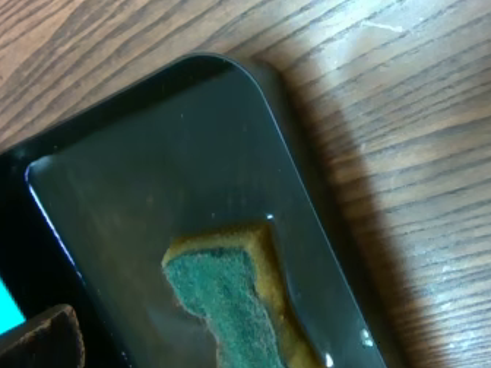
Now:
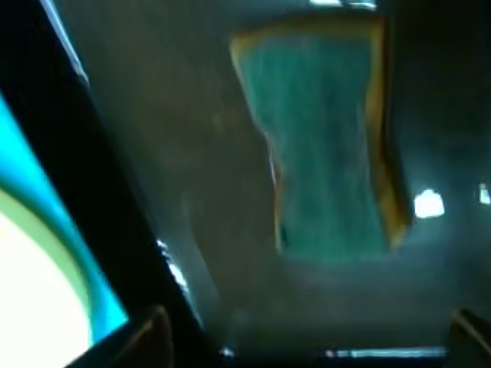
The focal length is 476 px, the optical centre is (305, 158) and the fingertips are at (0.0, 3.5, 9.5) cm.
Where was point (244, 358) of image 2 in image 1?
out of view
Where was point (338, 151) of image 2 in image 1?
[243, 327]
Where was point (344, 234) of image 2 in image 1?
out of view
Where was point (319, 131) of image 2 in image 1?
[225, 314]
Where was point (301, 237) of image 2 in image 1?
out of view
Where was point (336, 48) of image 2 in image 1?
[224, 253]
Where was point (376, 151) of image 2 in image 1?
[277, 321]
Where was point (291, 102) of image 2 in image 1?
[204, 294]
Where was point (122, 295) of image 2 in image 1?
out of view
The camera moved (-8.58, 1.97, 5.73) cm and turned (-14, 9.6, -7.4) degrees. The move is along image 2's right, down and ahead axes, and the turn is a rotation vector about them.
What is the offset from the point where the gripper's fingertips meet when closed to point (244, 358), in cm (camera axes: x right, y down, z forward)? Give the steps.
Same point in image 1: out of view, so can't triangulate
Depth by eye ≈ 27.6 cm
Right of the camera = (x − centre x) × depth ÷ focal length = (244 − 305) × 27.6 ÷ 476 = -3.5 cm
Down from the camera = (y − centre y) × depth ÷ focal length = (358 − 158) × 27.6 ÷ 476 = 11.6 cm
Offset = (right, down, depth) − fingertips = (-3.5, 11.6, 27.6) − (0.0, 3.5, 9.5) = (-3.5, 8.1, 18.1) cm
Would closing now pinch that exact spot? no
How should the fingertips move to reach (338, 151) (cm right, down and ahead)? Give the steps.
Same point in image 1: (243, 327)
Lens distortion: small
Without the rotation = (243, 327) rotated by (14, -9.6, 7.4) degrees = (151, 194)
Shift in x = 151 − 338 = -187 px
Pixels from centre = 151 − 305 = -154 px
Depth = (focal length × move right − pixels from centre × move ahead) ÷ shift = (476 × (-8.58) − (-154) × 5.73) ÷ (-187) = (-4084.08 − (-882.42)) ÷ (-187) = -3201.66 ÷ (-187) = 17.1 cm
Right of the camera = (x − centre x) × depth ÷ focal length = (338 − 305) × 17.1 ÷ 476 = 1.2 cm
Down from the camera = (y − centre y) × depth ÷ focal length = (151 − 158) × 17.1 ÷ 476 = -0.3 cm
Offset = (right, down, depth) − fingertips = (1.2, -0.3, 17.1) − (0.0, 3.5, 9.5) = (1.2, -3.8, 7.6) cm
Would closing now pinch that exact spot? no
